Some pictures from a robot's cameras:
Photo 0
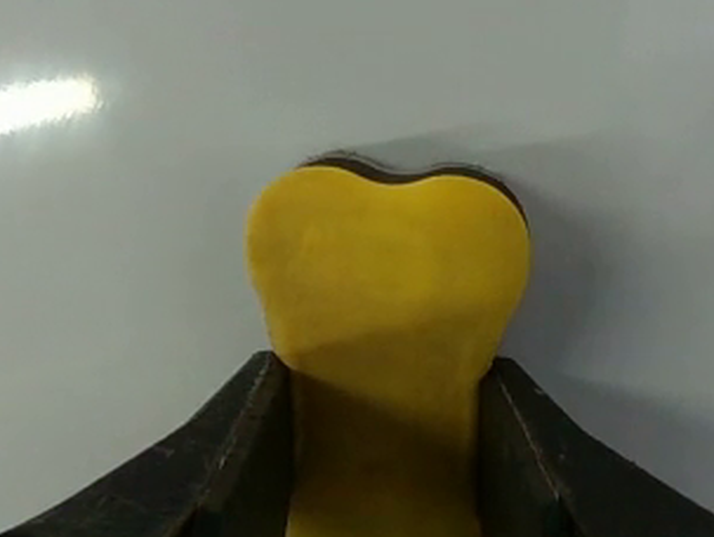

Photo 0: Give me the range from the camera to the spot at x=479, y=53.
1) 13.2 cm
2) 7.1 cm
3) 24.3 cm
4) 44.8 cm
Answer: 1)
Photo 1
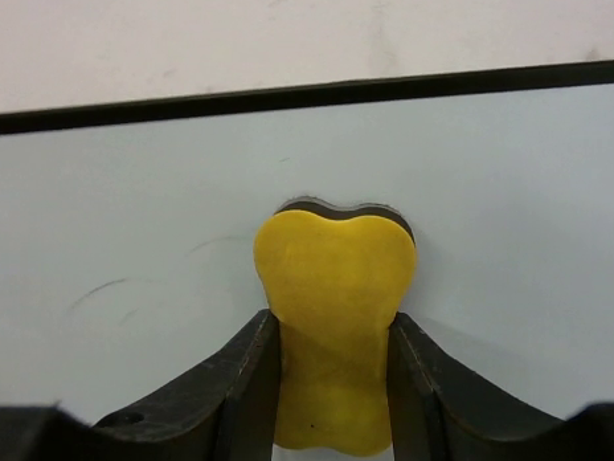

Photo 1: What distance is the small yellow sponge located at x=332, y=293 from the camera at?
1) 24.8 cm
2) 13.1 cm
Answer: 2)
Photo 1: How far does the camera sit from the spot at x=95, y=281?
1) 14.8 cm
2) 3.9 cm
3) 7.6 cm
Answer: 1)
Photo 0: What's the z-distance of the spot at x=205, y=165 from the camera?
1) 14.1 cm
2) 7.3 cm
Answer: 1)
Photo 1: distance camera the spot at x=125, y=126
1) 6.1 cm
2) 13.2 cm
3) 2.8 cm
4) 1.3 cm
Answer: 2)
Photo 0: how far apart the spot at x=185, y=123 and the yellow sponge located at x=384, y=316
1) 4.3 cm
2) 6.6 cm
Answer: 1)
